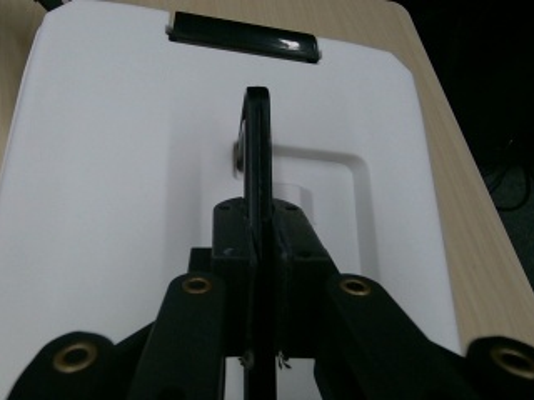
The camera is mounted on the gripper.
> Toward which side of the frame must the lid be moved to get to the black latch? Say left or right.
right
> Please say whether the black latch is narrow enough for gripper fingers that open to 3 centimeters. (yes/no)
Yes.
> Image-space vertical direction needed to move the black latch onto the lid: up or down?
down
